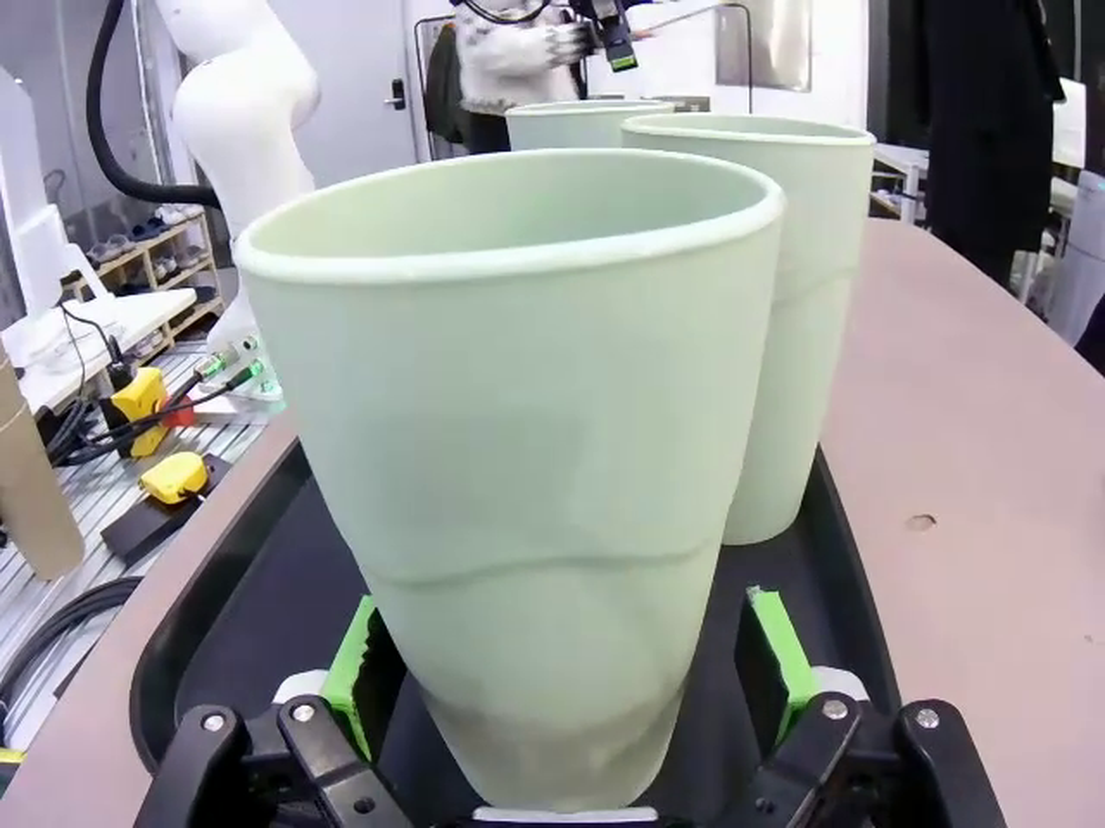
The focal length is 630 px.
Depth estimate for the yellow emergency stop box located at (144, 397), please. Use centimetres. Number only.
58.8
